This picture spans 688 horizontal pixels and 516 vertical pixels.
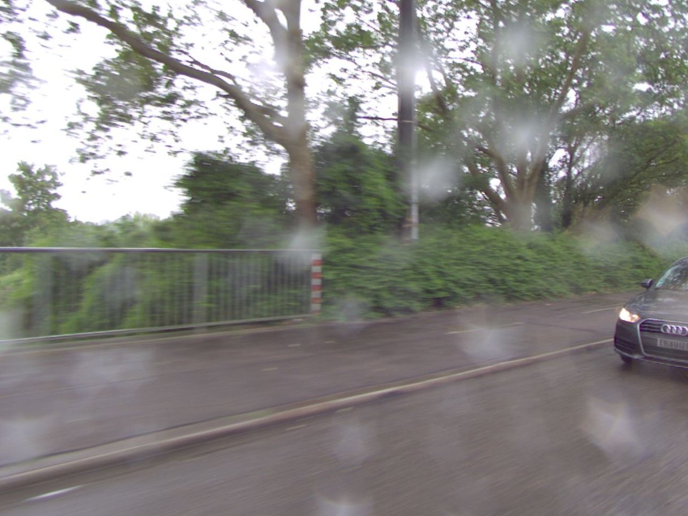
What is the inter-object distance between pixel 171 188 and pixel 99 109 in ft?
11.8

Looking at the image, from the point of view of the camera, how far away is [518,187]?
19115mm

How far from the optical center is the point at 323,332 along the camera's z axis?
27.5 feet

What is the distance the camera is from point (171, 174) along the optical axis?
11062 mm

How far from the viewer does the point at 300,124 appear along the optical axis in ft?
36.6

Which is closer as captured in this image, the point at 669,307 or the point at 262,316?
the point at 669,307

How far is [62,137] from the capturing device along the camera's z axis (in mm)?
14769

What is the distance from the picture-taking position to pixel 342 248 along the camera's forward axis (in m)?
10.3

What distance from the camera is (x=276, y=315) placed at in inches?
350

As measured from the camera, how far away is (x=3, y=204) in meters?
50.6

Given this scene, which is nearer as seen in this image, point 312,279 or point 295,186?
point 312,279

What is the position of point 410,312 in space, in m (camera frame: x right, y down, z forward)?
(1.28, 1.02, 10.94)

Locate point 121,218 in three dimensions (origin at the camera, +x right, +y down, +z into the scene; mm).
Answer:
(-7024, -1210, 17613)

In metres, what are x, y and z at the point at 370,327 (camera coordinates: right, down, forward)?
(0.43, 1.10, 9.29)

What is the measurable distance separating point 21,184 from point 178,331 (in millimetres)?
51756

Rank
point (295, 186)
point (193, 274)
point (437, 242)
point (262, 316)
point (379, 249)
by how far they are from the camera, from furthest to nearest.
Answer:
point (437, 242) → point (295, 186) → point (379, 249) → point (262, 316) → point (193, 274)

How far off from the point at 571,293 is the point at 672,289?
9.06 metres

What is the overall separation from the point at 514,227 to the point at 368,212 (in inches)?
290

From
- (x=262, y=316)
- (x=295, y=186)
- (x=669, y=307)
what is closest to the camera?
(x=669, y=307)

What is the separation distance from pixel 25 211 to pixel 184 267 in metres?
49.9

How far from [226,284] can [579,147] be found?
2252cm

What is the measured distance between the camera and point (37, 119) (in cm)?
1255

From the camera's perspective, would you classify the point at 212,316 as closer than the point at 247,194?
Yes
